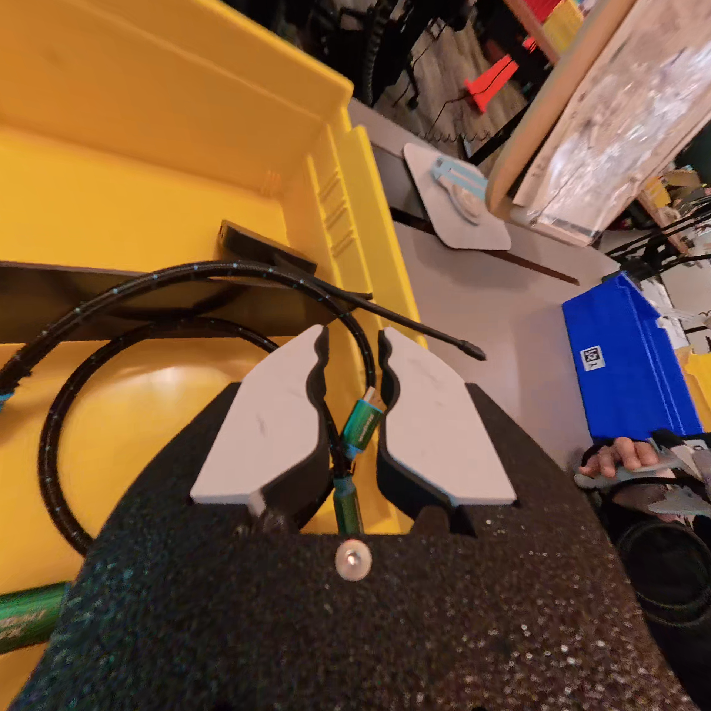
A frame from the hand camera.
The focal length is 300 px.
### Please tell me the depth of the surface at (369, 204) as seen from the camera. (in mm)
188 mm.

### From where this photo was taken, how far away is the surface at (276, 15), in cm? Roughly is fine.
46 cm.

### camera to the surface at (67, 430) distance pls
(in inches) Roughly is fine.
6 in.

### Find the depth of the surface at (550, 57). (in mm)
1369 mm.

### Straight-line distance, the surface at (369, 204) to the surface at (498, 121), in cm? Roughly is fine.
419 cm.

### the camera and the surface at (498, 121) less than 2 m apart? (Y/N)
N.

